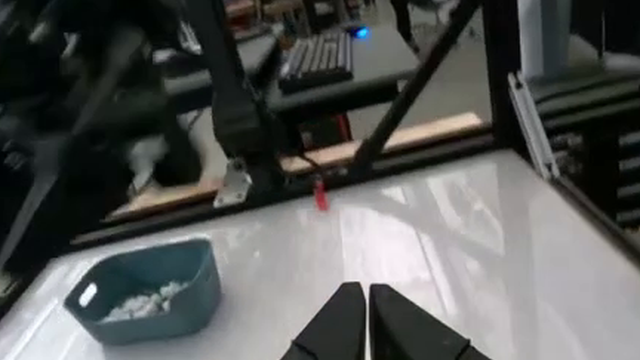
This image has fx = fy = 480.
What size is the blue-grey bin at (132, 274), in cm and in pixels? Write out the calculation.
Real span ≈ 15.5 cm
Edge pixels: (69, 312), (219, 280)
Apparent span = √((219 − 69)² + (312 − 280)²) = 153 px
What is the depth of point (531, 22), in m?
2.945
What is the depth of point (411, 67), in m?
0.951
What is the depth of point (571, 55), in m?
3.324
